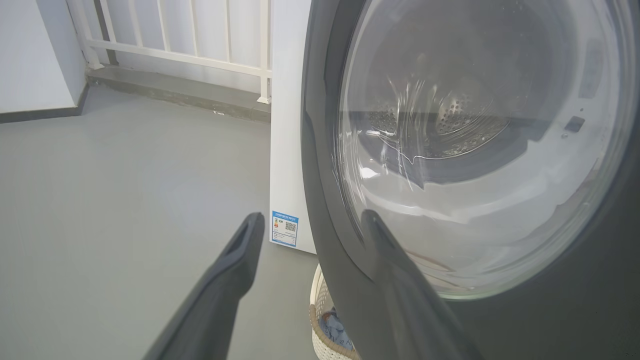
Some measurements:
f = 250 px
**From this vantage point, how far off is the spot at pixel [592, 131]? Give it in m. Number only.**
0.35

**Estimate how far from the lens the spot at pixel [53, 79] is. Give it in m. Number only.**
0.98

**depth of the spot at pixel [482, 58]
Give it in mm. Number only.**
344

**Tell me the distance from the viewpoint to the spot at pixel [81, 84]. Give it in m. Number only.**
1.13

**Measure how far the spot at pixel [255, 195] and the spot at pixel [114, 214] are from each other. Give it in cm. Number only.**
38

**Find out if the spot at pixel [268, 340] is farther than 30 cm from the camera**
Yes

